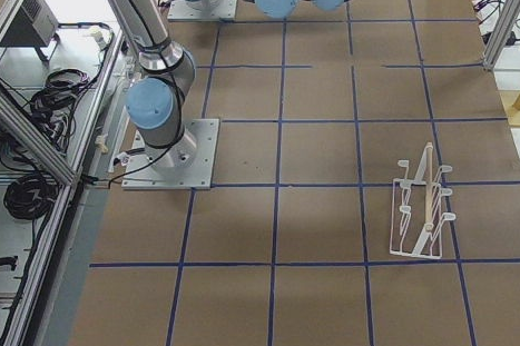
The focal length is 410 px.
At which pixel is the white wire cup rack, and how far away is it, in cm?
(417, 207), 113.8 cm
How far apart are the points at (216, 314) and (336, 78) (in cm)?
85.9
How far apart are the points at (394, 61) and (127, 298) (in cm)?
112.5
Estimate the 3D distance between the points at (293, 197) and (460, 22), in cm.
96.3
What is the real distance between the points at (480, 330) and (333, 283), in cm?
36.6
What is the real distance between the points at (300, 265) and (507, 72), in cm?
107.5
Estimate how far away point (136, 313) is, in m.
1.002
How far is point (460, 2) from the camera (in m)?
1.590
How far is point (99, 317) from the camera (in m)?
1.000
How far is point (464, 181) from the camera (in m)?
1.183
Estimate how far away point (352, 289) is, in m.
1.027
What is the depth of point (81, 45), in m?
2.443
